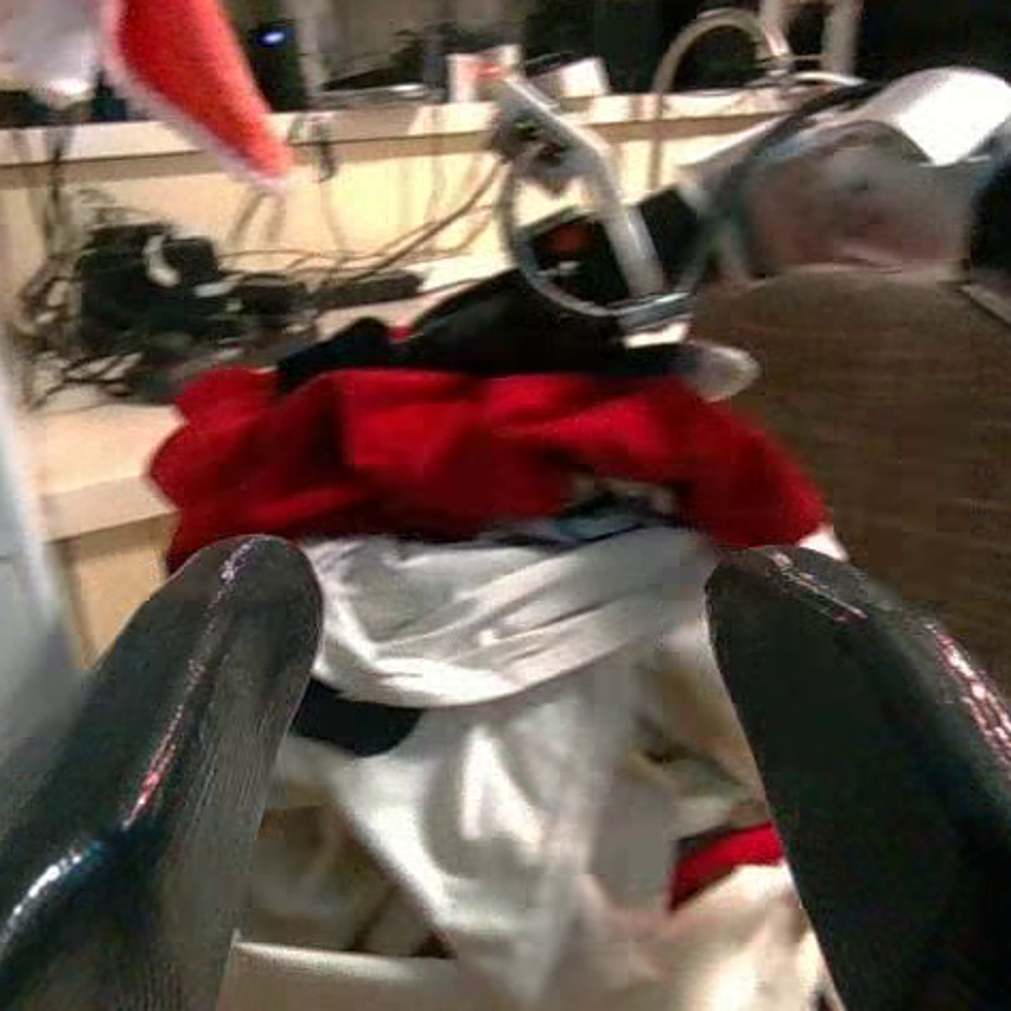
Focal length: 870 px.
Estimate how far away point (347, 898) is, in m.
0.318
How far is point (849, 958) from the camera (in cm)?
7.4
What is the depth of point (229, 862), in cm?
7.6
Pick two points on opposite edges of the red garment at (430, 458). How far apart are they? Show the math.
Physical size: about 25.5 cm
Endpoints: (152, 467), (778, 448)
Size in pixels = sqrt((778 - 152)^2 + (467 - 448)^2) = 626 px
